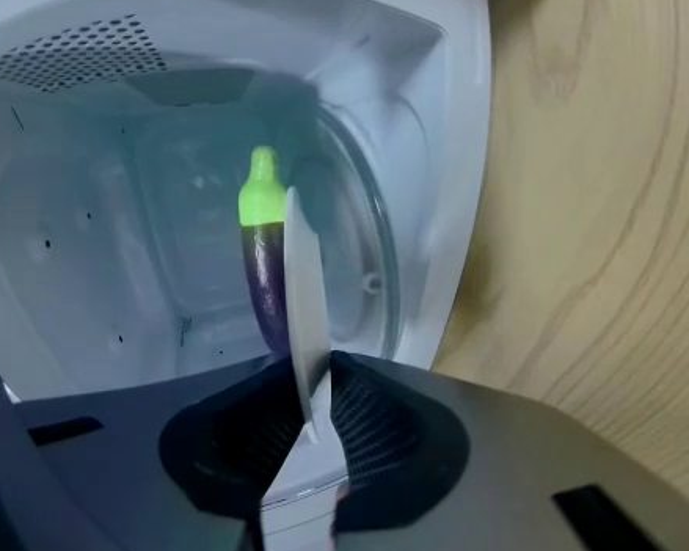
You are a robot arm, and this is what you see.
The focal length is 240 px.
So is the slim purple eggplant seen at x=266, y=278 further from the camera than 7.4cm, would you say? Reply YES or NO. YES.
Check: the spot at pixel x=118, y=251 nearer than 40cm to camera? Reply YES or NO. YES.
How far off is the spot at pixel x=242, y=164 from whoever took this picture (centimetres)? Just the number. 24.5
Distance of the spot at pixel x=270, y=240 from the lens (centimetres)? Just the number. 11.0
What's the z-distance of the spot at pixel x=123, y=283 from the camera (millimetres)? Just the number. 186
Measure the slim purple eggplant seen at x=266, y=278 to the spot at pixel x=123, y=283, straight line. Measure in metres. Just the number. 0.201
